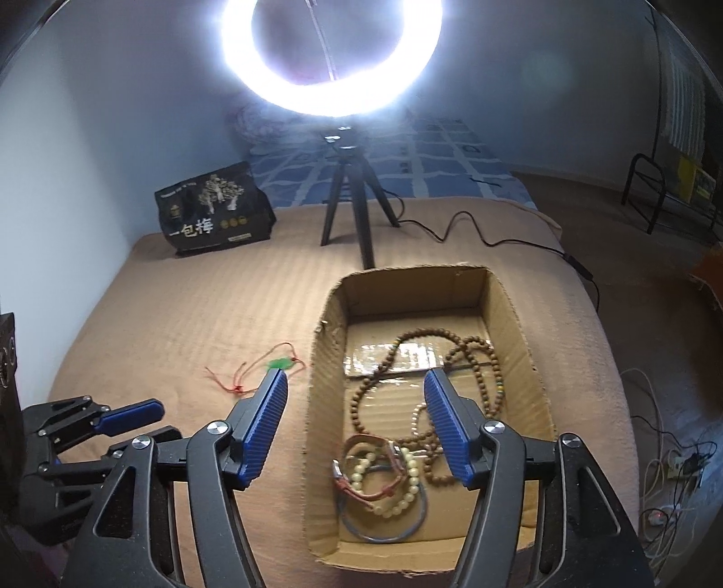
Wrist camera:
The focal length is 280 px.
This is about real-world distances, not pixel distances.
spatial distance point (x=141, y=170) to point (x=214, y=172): 43.6cm
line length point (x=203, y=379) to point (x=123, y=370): 18.7cm
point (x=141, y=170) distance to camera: 56.5cm
